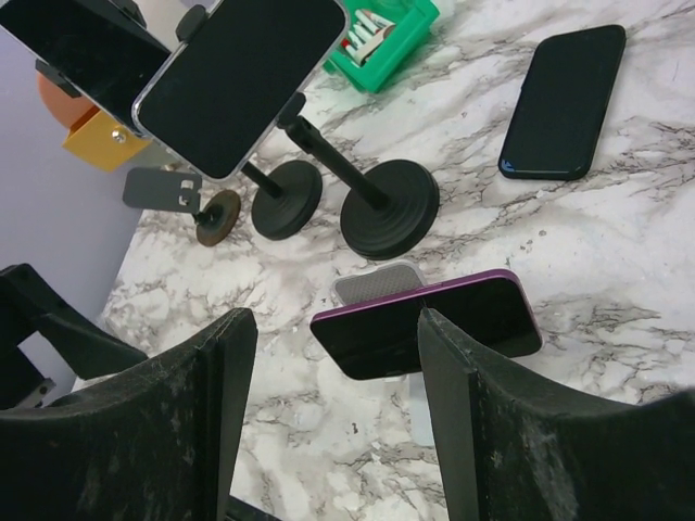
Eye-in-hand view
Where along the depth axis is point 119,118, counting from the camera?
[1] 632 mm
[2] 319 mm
[2] 319 mm
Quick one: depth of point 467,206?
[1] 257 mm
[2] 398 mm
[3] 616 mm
[2] 398 mm
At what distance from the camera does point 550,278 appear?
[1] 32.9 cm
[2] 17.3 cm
[1] 32.9 cm
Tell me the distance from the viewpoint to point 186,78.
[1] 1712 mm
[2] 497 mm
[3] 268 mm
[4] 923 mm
[3] 268 mm
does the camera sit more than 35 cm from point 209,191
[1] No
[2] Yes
[2] Yes
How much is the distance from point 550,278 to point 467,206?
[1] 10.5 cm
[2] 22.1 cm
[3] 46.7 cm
[1] 10.5 cm
